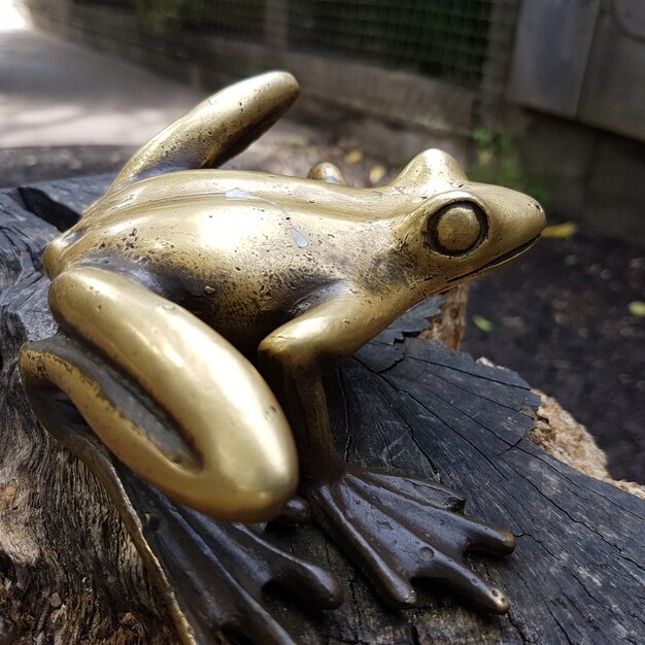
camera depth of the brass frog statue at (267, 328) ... 373 mm
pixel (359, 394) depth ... 436 mm
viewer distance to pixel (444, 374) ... 466 mm
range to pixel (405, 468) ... 404 mm
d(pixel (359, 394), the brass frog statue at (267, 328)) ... 77 mm
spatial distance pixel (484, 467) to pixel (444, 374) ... 68 mm
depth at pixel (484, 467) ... 407 mm
